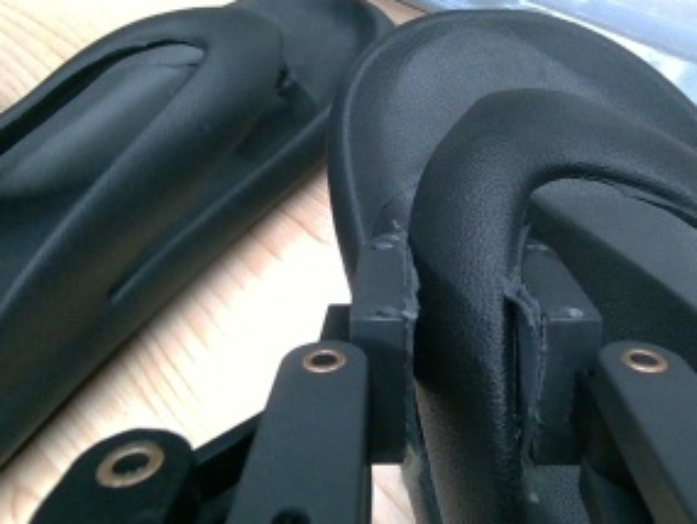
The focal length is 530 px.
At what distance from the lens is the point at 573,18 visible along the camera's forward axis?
0.219m

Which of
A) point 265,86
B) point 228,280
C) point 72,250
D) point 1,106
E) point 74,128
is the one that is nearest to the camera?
point 72,250

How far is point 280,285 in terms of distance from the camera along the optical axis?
198 mm

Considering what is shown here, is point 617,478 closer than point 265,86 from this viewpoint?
Yes

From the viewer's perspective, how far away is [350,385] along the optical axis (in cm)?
6.6

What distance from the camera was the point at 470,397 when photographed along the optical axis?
8.1 centimetres

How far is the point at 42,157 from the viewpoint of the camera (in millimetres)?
222

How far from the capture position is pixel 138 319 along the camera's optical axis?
7.43 inches

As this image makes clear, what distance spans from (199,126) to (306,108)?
0.179 feet

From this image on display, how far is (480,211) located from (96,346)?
0.466 feet

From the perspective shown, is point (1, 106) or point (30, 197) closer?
point (30, 197)

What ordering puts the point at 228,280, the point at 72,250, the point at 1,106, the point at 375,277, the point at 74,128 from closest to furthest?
the point at 375,277, the point at 72,250, the point at 228,280, the point at 74,128, the point at 1,106

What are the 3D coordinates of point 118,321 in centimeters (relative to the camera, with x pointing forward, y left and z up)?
(18.3, 7.4, -1.9)

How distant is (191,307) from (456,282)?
0.138 metres

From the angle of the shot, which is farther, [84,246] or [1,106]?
[1,106]

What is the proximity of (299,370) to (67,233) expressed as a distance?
118mm

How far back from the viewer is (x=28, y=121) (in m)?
0.198

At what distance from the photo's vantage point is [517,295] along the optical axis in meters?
0.080

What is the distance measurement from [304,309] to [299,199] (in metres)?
0.048

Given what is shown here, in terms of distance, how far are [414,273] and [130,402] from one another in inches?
5.45

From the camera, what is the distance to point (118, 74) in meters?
0.239

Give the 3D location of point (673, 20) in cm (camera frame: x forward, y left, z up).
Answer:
(20.6, -13.7, 10.2)

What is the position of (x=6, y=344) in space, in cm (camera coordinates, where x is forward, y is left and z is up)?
(16.3, 9.6, -2.3)
